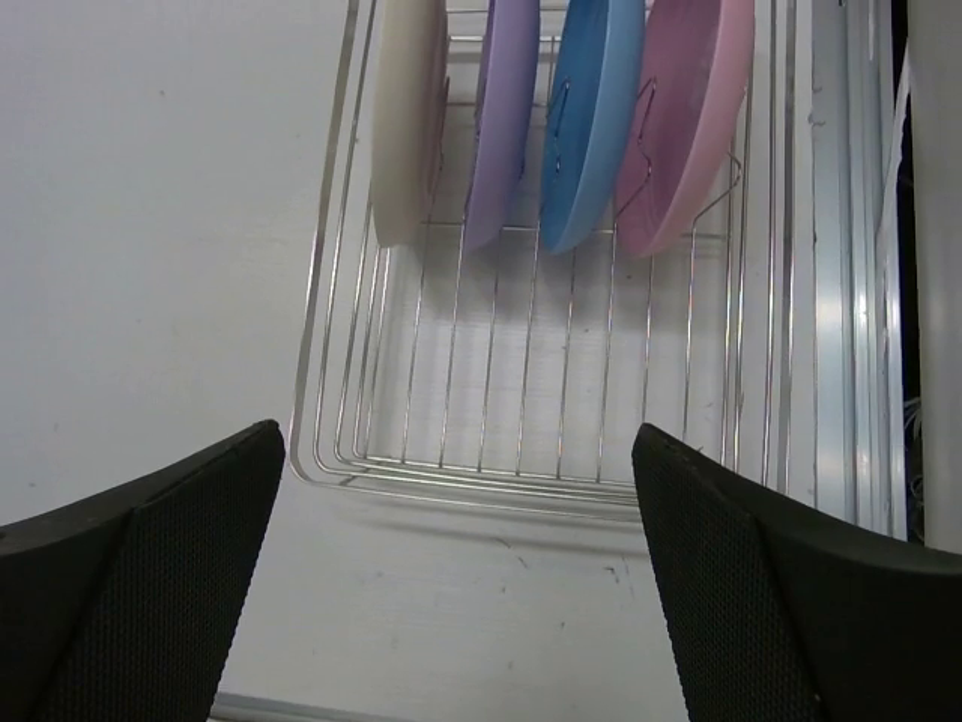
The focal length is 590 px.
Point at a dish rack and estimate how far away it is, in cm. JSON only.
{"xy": [492, 376], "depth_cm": 48.0}
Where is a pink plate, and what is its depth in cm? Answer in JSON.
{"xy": [702, 98], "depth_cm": 29.4}
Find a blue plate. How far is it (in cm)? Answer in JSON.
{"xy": [603, 38], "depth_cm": 29.9}
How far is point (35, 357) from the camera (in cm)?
54.2
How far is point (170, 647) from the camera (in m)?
0.096
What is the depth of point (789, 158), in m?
0.471
